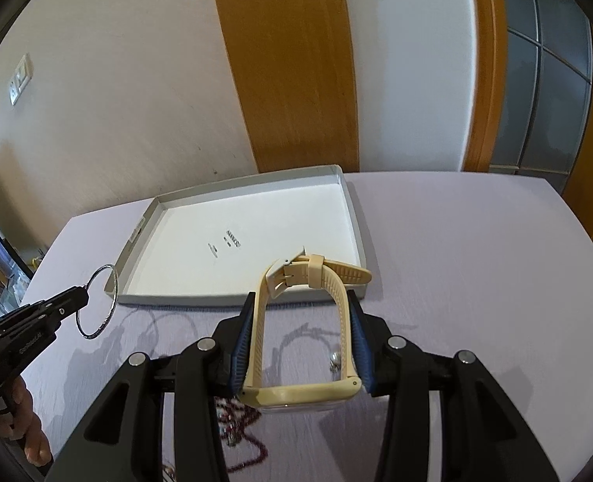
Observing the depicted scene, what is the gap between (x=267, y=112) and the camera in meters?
0.304

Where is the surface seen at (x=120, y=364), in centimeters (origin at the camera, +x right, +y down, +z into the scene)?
(-19.1, 13.4, 18.3)

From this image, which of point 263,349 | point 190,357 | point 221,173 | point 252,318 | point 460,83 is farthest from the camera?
point 221,173

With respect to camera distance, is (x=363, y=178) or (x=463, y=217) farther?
(x=363, y=178)

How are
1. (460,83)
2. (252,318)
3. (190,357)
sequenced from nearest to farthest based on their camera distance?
1. (190,357)
2. (252,318)
3. (460,83)

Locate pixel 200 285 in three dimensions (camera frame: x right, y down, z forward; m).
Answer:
(-0.104, 0.048, 0.243)

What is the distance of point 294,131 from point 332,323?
0.864ft

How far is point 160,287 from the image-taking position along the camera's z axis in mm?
249

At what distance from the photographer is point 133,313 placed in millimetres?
229

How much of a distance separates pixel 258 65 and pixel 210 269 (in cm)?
26.4

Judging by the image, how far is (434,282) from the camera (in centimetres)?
20.3

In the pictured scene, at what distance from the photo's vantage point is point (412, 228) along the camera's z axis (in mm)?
254

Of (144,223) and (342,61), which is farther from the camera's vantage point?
(144,223)

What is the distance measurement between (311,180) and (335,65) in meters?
0.165

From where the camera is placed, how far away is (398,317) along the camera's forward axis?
0.187m

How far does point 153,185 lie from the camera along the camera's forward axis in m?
0.421

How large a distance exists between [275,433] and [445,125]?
44.2cm

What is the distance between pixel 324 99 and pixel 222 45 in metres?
0.166

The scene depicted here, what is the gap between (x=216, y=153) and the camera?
1.227ft

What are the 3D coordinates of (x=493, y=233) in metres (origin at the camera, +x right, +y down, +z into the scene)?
(0.243, -0.008, 0.224)

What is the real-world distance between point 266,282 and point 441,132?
0.367 meters

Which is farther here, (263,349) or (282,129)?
(282,129)

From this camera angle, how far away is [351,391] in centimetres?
6.8
